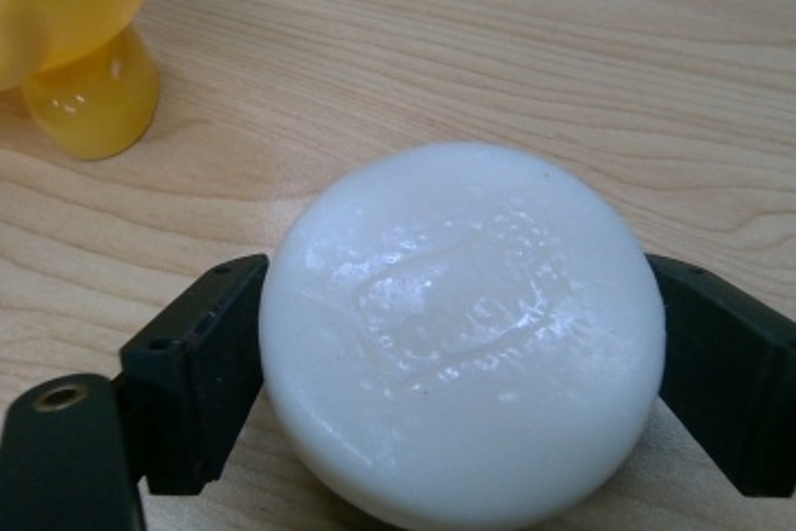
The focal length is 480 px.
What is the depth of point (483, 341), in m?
0.070
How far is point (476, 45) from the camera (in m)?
0.150
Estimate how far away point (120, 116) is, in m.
0.127
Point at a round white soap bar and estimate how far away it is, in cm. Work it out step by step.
Location: (461, 330)
Edge pixels: (262, 336), (664, 336)
Span in pixels = 664 - 262 = 402 px
Physical span ≈ 6.2 cm
Depth = focal length · physical span / span in pixels = 480 · 6.2 / 402 = 7.4 cm
